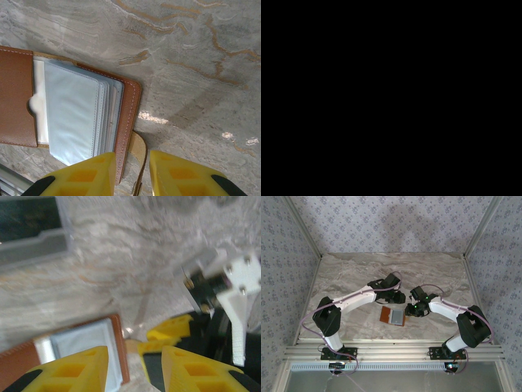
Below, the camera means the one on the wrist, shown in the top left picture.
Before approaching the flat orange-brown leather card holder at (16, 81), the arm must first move 10.4 cm to the left and 2.5 cm up.
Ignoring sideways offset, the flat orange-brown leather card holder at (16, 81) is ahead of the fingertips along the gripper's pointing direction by 6.6 cm.
